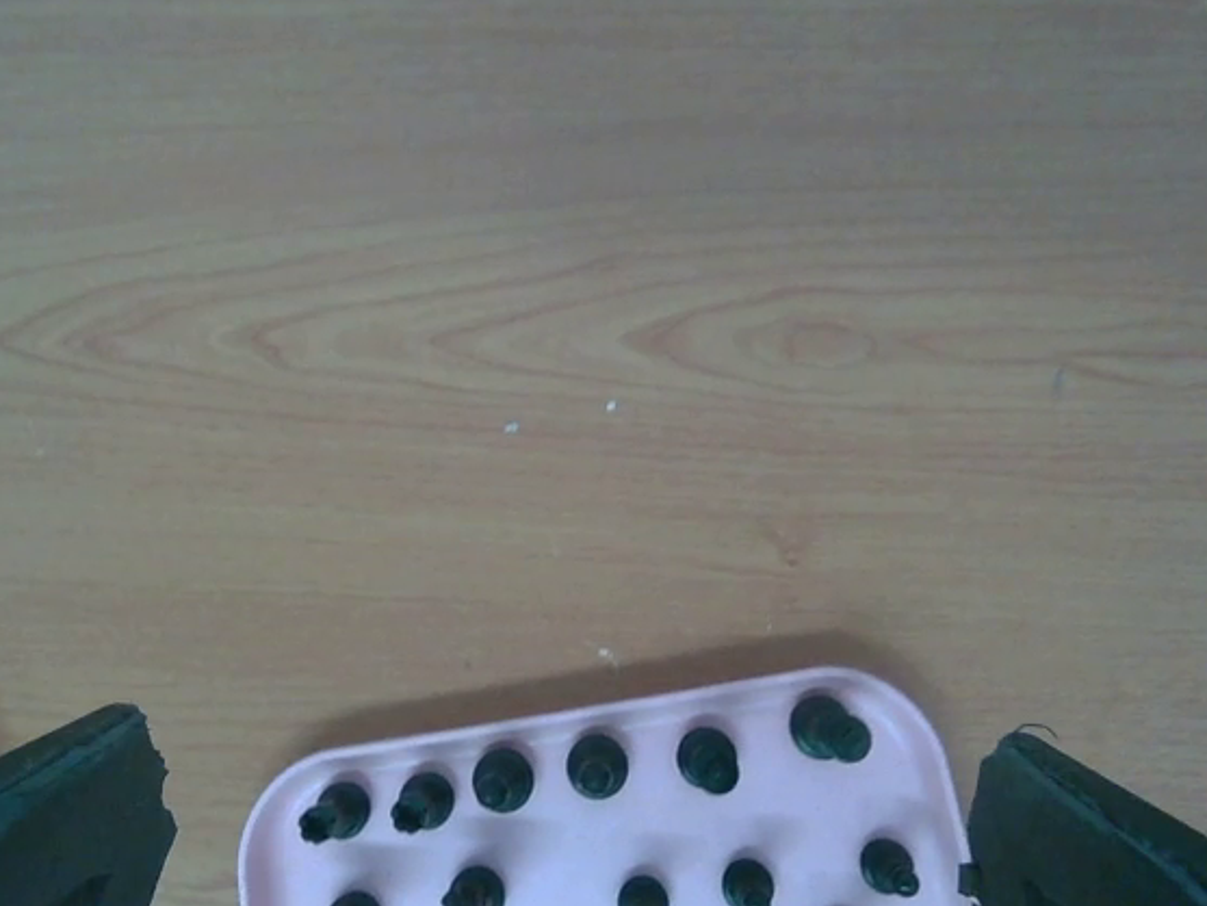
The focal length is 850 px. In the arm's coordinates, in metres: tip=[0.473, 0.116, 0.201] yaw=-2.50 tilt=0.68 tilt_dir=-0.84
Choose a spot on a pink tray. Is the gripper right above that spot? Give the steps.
Pink tray: at (802, 813)
Where the gripper would land: (616, 704)
Error right in the picture ~ 0.058 m
Error up in the picture ~ -0.033 m
Picture right, in the arm's axes = (cos(yaw), sin(yaw)) = (cos(-2.50), sin(-2.50)) = (-0.801, -0.598)
Picture up, in the arm's axes = (-sin(yaw), cos(yaw)) = (0.598, -0.801)
Move = error right * picture right + error up * picture up = 0.058 * (-0.801, -0.598) + (-0.033) * (0.598, -0.801) = (-0.066, -0.008) m
New position = tip + move = (0.473, 0.116) + (-0.066, -0.008) = (0.407, 0.108) m
Length of the move = sqrt((-0.066)**2 + (-0.008)**2) = 0.066 m
Lined up (within 0.02 m)? 0.066 >= 0.02, so no
